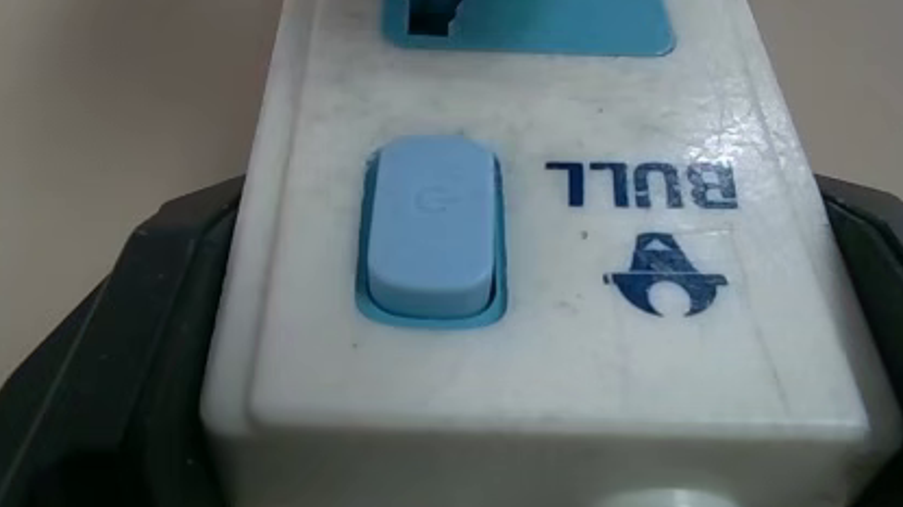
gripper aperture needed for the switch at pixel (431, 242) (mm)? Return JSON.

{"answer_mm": 11}

